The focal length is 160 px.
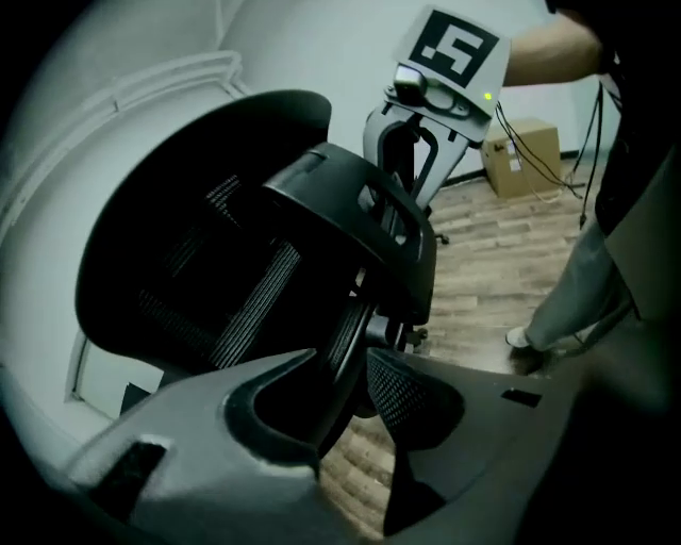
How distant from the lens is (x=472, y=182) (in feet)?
4.774

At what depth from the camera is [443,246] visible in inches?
48.80

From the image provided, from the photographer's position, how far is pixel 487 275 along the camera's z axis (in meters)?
0.842

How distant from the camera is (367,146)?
145mm

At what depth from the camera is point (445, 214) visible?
1.461m

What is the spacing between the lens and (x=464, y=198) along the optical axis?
4.599 feet

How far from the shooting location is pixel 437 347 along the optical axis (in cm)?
80.6

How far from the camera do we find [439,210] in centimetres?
155.2

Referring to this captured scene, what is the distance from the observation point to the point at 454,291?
3.111ft
